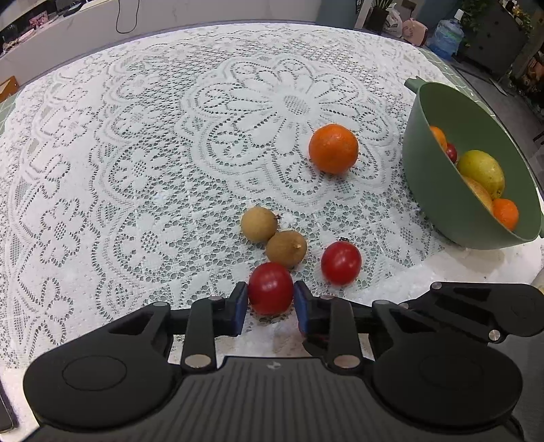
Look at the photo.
The camera sees the surface at column 171, row 254 at a depth of 18 cm.
Between the surface at column 115, row 258 and the surface at column 345, row 114, the one more in the foreground is the surface at column 115, row 258.
The surface at column 402, row 106 is at a depth of 30 cm.
The z-distance from the camera to the surface at column 433, row 226 is 22 cm.
In camera coordinates, the surface at column 113, row 171 has a depth of 20 cm.
